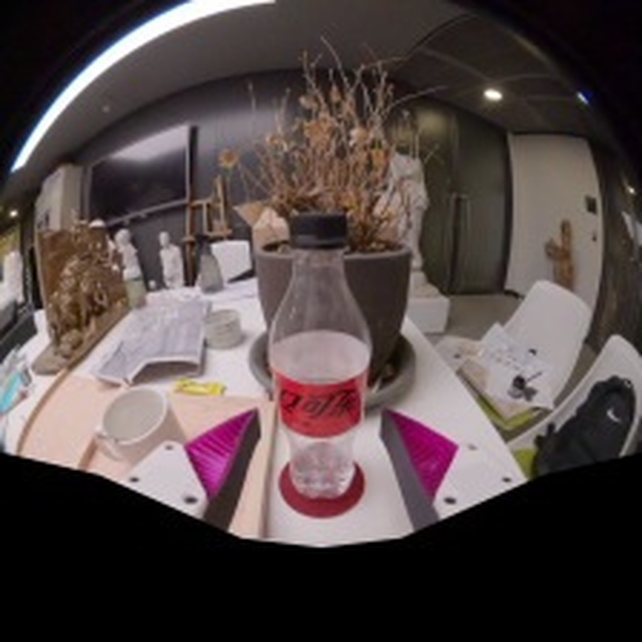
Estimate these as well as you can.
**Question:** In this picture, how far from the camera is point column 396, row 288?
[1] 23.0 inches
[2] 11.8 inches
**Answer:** [2]

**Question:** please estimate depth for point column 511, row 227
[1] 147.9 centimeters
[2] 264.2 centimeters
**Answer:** [2]

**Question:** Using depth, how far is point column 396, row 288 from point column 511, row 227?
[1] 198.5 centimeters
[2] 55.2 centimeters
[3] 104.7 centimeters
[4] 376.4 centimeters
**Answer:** [4]

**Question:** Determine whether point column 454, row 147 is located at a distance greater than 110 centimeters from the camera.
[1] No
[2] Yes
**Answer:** [2]

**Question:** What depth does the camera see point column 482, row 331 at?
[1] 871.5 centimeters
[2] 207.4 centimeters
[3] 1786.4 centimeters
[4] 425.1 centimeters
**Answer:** [2]

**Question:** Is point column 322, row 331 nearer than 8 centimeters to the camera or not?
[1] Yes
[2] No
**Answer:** [2]

